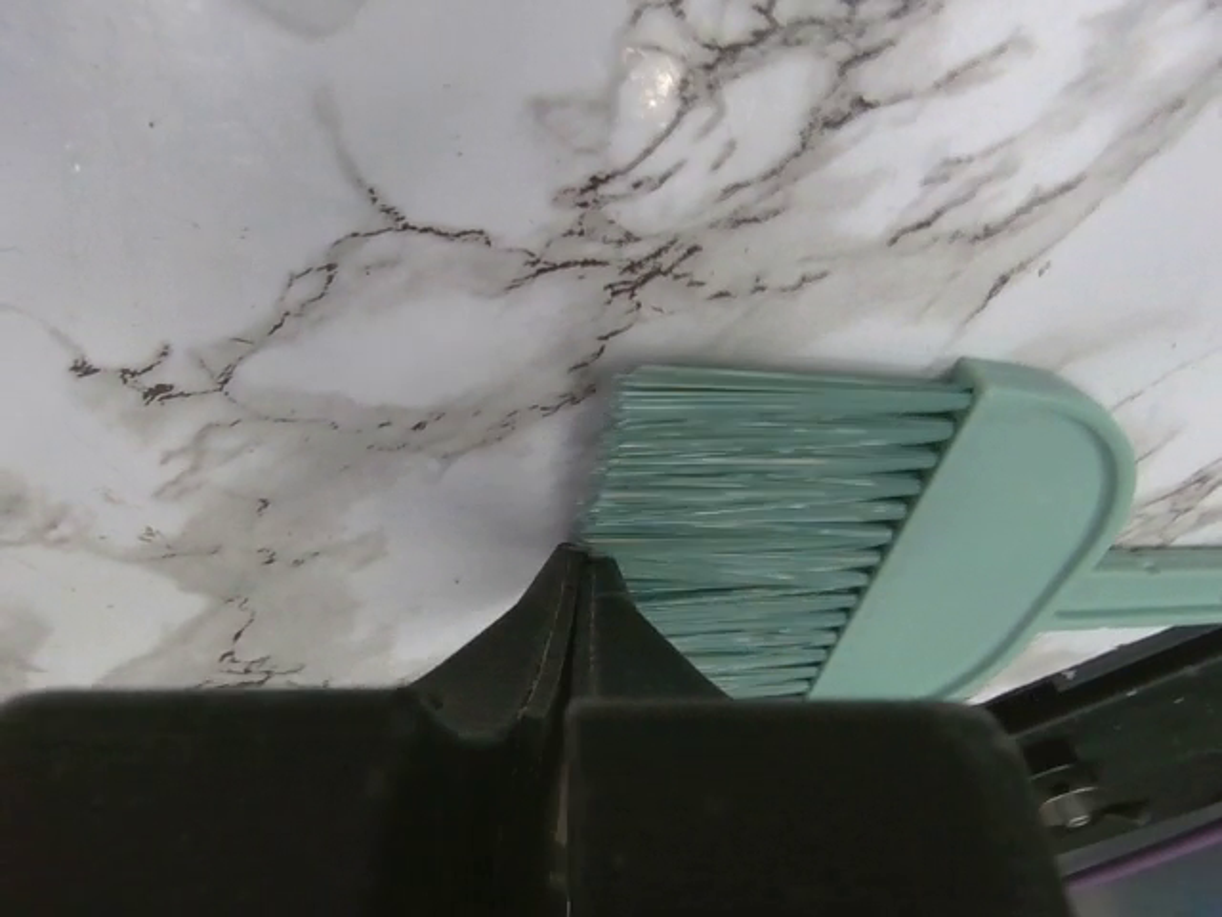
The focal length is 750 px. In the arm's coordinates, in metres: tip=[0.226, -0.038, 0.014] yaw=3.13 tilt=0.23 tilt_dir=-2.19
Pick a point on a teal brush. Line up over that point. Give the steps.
Teal brush: pixel (804, 535)
Spot straight below the gripper: (582, 550)
Offset right in the image ≈ 0.044 m
Offset up in the image ≈ 0.004 m
Image right, in the arm's axes = (cos(yaw), sin(yaw)) = (cos(3.13), sin(3.13)) = (-1.000, 0.012)
Image up, in the arm's axes = (-sin(yaw), cos(yaw)) = (-0.012, -1.000)
Move = offset right × image right + offset up × image up = 0.044 × (-1.000, 0.012) + 0.004 × (-0.012, -1.000) = (-0.044, -0.003) m
Goal = tip + move = (0.226, -0.038) + (-0.044, -0.003) = (0.182, -0.041) m
Distance to move = √((-0.044)² + (-0.003)²) = 0.044 m
Lined up before moving (within 0.02 m)? 0.044 ≥ 0.02, so no
